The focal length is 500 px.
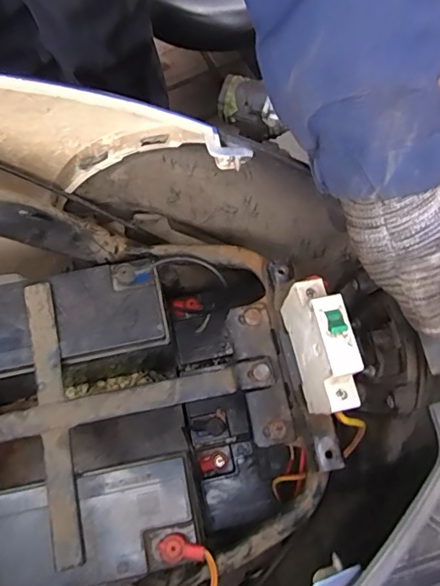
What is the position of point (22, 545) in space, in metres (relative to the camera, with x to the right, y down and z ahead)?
(-0.138, 0.176, 0.353)

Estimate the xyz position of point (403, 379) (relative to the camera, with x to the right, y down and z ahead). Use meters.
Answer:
(0.128, 0.060, 0.348)

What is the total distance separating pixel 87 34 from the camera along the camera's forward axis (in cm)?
55.4

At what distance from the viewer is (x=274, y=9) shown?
0.234 metres

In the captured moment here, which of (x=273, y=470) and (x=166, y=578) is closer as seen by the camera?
(x=166, y=578)

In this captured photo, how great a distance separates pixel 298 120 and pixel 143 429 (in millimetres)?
351

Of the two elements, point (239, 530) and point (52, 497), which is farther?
point (239, 530)

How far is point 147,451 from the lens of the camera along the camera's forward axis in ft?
1.601

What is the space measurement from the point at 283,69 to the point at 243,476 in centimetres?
36.6

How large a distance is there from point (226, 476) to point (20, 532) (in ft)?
0.615

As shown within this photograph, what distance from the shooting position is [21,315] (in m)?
0.400

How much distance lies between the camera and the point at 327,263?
40.6cm

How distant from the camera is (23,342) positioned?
393mm

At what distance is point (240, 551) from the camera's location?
0.351 m

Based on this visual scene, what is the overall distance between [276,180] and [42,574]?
319 mm

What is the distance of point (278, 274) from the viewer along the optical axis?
368mm

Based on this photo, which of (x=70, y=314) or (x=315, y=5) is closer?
(x=315, y=5)

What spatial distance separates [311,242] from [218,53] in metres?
0.774

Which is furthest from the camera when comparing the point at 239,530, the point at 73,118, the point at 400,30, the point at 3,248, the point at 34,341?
the point at 3,248

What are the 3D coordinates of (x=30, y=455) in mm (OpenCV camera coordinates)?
(-180, 155, 479)

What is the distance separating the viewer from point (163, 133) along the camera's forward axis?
1.105 ft

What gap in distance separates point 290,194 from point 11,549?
0.321 m

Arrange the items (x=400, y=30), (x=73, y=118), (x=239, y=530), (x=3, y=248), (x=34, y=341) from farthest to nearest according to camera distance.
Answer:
(x=3, y=248) > (x=239, y=530) > (x=34, y=341) > (x=73, y=118) > (x=400, y=30)
